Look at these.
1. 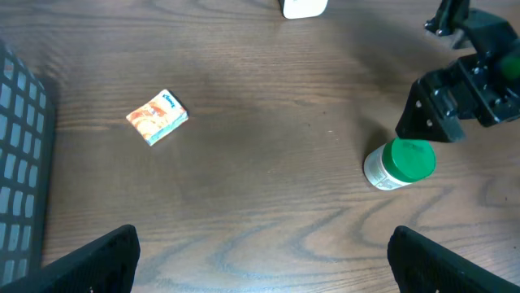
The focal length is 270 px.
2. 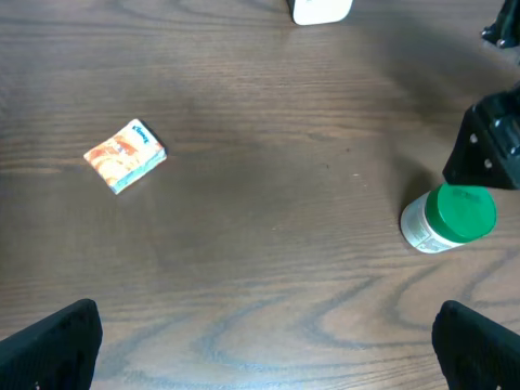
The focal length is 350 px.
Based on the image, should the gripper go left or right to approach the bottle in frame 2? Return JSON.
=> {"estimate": "right"}
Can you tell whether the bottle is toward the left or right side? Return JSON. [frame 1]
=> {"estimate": "right"}
